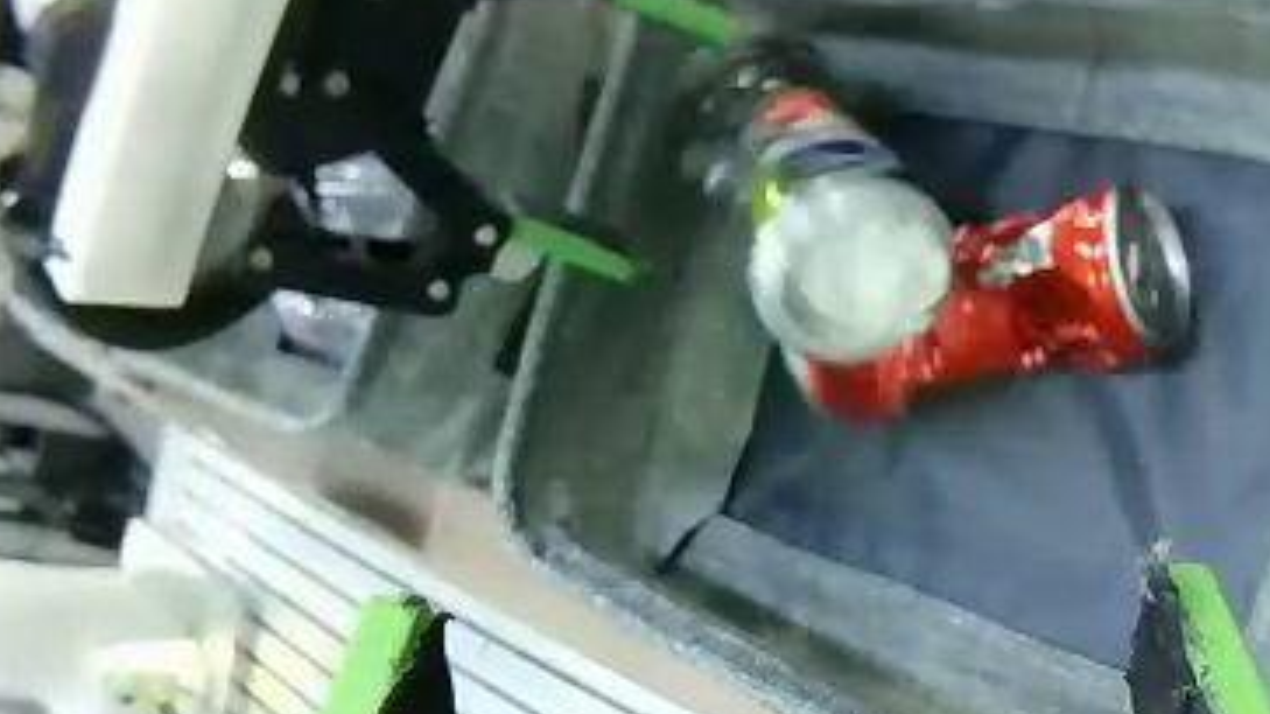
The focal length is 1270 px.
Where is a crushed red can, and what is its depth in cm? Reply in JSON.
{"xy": [1082, 288], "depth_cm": 35.1}
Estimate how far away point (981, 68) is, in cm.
43.3
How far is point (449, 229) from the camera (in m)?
0.325
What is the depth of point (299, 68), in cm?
27.9
